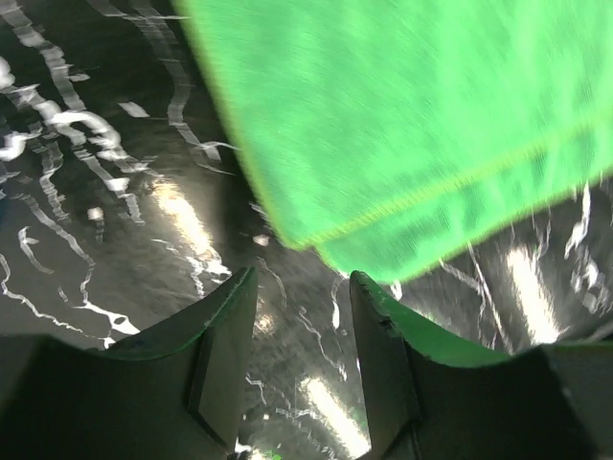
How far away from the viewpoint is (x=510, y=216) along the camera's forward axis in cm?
24.1

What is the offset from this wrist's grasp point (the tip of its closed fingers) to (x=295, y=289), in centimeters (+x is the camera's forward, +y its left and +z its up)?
(8.6, 0.6, -1.6)

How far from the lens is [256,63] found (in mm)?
185

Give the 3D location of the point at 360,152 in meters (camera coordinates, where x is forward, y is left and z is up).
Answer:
(0.208, -0.029, 0.045)

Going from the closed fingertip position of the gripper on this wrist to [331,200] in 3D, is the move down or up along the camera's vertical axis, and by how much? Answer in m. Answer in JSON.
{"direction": "up", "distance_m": 0.038}

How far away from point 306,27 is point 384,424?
7.03 inches

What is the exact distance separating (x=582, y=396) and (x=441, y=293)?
0.774 feet

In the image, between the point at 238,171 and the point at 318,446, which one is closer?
the point at 238,171

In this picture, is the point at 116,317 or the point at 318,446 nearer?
the point at 116,317

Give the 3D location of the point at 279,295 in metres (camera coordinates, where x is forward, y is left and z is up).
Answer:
(0.234, 0.018, -0.039)

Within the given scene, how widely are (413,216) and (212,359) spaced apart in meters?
0.166

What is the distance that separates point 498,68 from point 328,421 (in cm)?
25.7

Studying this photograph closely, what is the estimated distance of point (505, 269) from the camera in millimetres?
259

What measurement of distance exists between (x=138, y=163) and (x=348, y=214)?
0.382 feet

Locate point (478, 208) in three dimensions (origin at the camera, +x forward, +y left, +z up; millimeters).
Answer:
(231, -106, 16)

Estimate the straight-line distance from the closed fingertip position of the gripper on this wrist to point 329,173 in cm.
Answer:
7.8

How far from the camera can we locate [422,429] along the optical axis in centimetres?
6.5

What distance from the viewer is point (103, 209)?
0.654ft

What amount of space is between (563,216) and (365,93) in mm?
166

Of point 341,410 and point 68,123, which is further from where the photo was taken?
point 341,410

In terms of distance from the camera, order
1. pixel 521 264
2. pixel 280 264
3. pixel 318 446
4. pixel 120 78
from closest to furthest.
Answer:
pixel 120 78, pixel 280 264, pixel 521 264, pixel 318 446

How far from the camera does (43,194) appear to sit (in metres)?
0.192

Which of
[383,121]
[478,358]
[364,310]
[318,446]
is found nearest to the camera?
[478,358]

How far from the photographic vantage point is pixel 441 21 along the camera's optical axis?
195 millimetres

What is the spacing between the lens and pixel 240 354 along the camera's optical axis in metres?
0.123

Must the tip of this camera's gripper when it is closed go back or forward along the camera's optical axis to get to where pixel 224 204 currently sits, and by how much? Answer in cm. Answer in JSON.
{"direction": "forward", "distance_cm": 6.1}

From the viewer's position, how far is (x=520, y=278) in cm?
26.3
